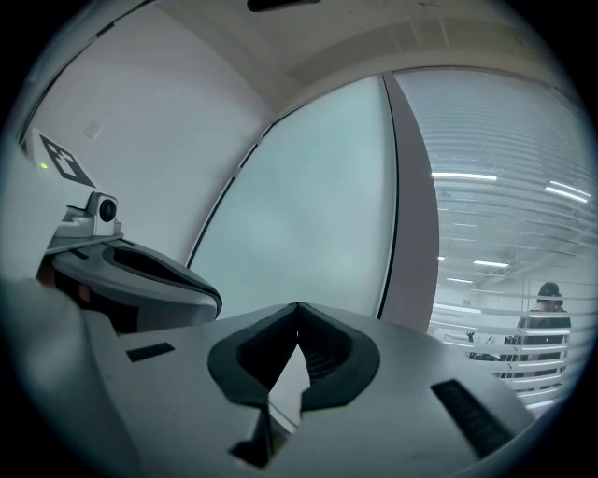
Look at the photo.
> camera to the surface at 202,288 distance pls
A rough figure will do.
0.08 m
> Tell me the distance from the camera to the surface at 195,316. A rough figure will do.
0.08 m
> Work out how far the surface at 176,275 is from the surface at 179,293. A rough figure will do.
0.01 m
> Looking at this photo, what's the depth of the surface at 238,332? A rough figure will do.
0.06 m
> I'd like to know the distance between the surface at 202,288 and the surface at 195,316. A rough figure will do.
0.02 m
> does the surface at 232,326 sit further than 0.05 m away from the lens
yes
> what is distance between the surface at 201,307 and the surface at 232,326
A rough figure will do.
0.03 m
